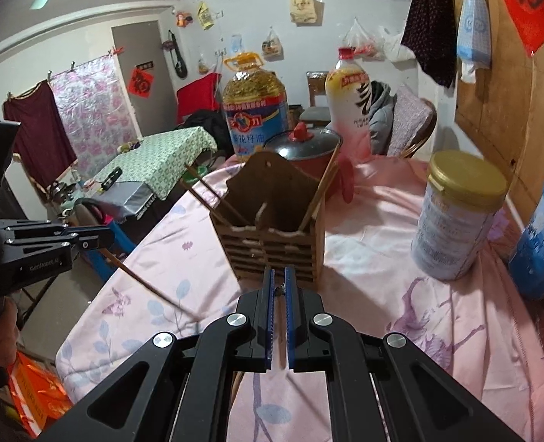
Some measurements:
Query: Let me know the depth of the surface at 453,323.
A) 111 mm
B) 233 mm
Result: B
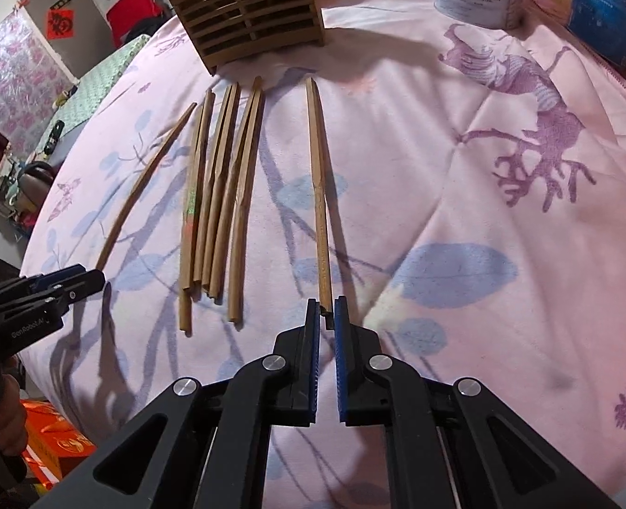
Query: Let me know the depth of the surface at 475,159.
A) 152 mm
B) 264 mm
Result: A
